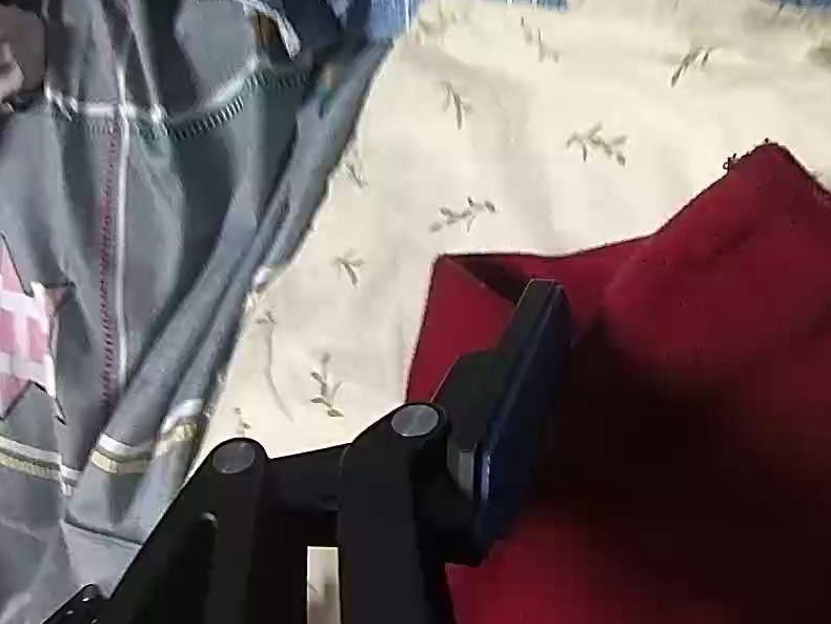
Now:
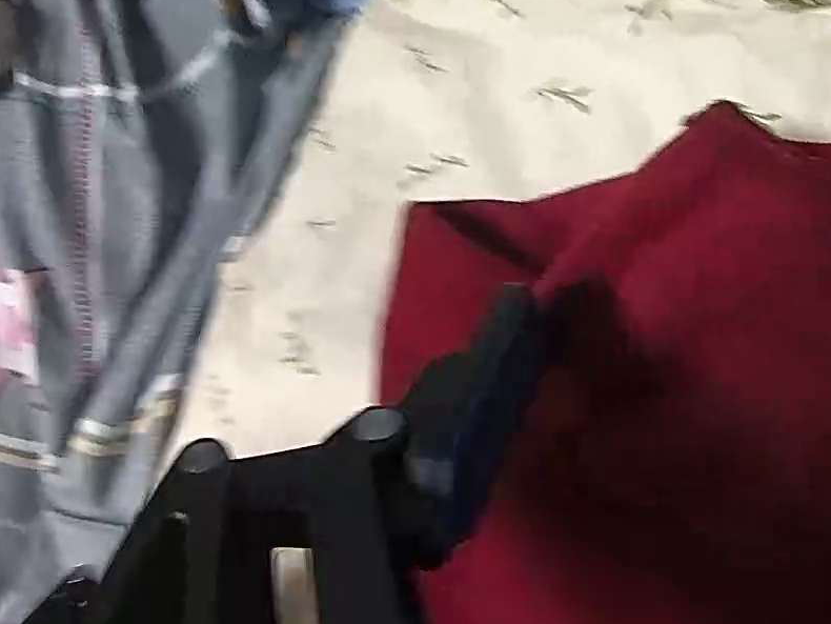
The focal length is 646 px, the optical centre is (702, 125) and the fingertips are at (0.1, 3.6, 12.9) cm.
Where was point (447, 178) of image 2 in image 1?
[480, 224]
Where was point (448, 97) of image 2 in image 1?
[483, 139]
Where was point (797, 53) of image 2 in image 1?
out of view
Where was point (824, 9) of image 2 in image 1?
out of view
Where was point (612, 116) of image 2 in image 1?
[649, 168]
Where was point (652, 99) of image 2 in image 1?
[691, 153]
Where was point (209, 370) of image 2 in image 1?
[233, 401]
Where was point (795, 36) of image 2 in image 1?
out of view
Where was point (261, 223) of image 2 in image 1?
[290, 255]
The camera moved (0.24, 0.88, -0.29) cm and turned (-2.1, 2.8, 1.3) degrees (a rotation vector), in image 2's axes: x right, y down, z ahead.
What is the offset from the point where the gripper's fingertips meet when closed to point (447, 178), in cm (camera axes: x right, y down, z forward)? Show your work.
In image 1: (480, 224)
Lens distortion: small
With the camera's turn undone = (480, 224) rotated by (2.1, -2.8, -1.3) degrees = (447, 207)
Disparity in y = 207 − 178 = 29 px
Pixels from centre = 207 − 125 = 82 px
Depth = (focal length × move down − pixels from centre × move ahead) / disparity = (646 × 0.88 − 82 × (-0.29)) / 29 = (568.48 − (-23.78)) / 29 = 592.26 / 29 = 20.4 cm
Right of the camera ≈ -8.5 cm
Down from the camera ≈ 1.8 cm
From the fingertips = (right, down, depth) − fingertips = (-8.5, 1.8, 20.4) − (0.1, 3.6, 12.9) = (-8.6, -1.8, 7.5) cm
Between the fingers? no
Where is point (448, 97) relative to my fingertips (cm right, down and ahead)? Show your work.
In image 1: (483, 139)
Lens distortion: too large to triangulate
Depth by eye ≈ 21.8 cm
Right of the camera ≈ -9.0 cm
Down from the camera ≈ -1.0 cm
From the fingertips = (right, down, depth) − fingertips = (-9.0, -1.0, 21.8) − (0.1, 3.6, 12.9) = (-9.1, -4.6, 8.9) cm
Between the fingers? no
